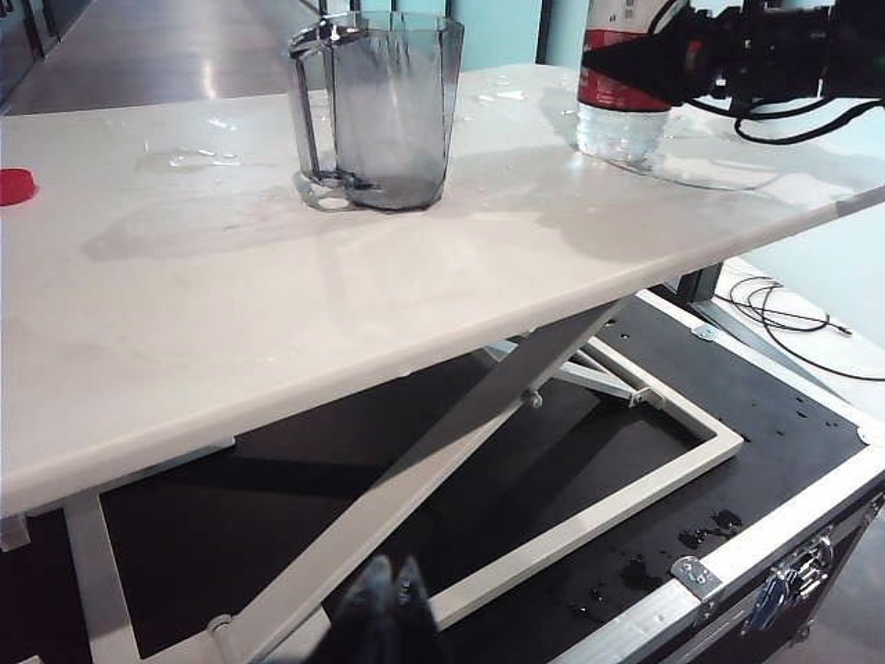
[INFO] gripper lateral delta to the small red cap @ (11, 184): left 26 centimetres
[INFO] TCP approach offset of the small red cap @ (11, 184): 31 centimetres
